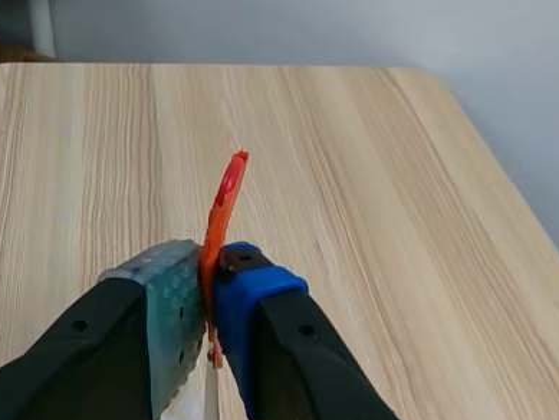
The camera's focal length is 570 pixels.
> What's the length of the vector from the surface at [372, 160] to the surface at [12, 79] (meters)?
0.425 m
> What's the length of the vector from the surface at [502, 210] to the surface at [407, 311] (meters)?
0.192 m
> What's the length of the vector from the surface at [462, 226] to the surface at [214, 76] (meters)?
0.350 m
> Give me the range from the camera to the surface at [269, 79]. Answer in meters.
0.725 m
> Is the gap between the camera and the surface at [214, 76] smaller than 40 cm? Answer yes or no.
no
